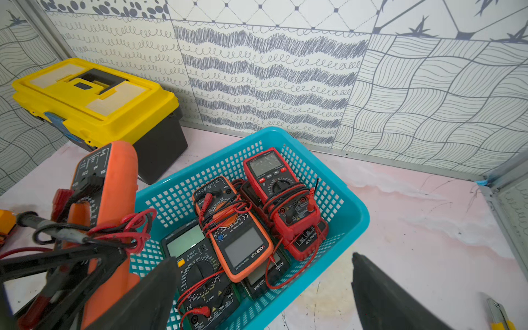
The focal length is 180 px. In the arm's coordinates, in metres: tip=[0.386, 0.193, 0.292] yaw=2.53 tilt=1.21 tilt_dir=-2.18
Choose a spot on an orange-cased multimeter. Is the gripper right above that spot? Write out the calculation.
Orange-cased multimeter: at (236, 236)
Spot straight below the gripper: (264, 311)
Gap right in the picture ≈ -0.044 m
Gap up in the picture ≈ 0.095 m
Picture right, in the arm's axes = (cos(yaw), sin(yaw)) = (cos(2.53), sin(2.53)) = (-0.819, 0.574)
Picture up, in the arm's axes = (-sin(yaw), cos(yaw)) = (-0.574, -0.819)
Move = gap right · picture right + gap up · picture up = -0.044 · (-0.819, 0.574) + 0.095 · (-0.574, -0.819) = (-0.018, -0.103) m
Goal = tip + move = (0.386, 0.193) + (-0.018, -0.103) = (0.368, 0.090) m
Distance to move = √((-0.018)² + (-0.103)²) = 0.105 m
Lined up (within 0.02 m)? 0.105 ≥ 0.02, so no
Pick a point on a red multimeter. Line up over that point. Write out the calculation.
Red multimeter: at (274, 182)
Spot straight below the gripper: (264, 311)
Gap right in the picture ≈ 0.019 m
Gap up in the picture ≈ 0.178 m
Picture right, in the arm's axes = (cos(yaw), sin(yaw)) = (cos(2.53), sin(2.53)) = (-0.819, 0.574)
Picture up, in the arm's axes = (-sin(yaw), cos(yaw)) = (-0.574, -0.819)
Move = gap right · picture right + gap up · picture up = 0.019 · (-0.819, 0.574) + 0.178 · (-0.574, -0.819) = (-0.118, -0.135) m
Goal = tip + move = (0.386, 0.193) + (-0.118, -0.135) = (0.268, 0.058) m
Distance to move = √((-0.118)² + (-0.135)²) = 0.179 m
Lined up to begin with (within 0.02 m)? 0.179 ≥ 0.02, so no
